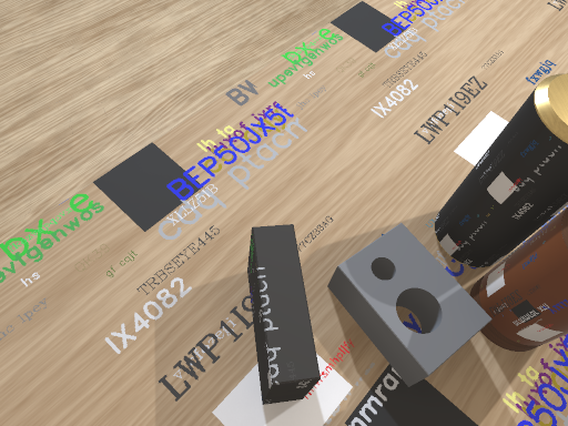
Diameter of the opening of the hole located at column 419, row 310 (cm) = 2.7
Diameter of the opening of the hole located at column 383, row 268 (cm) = 1.5
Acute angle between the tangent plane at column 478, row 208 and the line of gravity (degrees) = 0
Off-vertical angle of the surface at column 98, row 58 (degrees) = 90
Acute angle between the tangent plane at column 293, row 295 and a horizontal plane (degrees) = 0
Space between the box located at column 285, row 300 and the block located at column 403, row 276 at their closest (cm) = 2.8
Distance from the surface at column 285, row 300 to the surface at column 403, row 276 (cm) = 8.4
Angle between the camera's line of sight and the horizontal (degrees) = 59
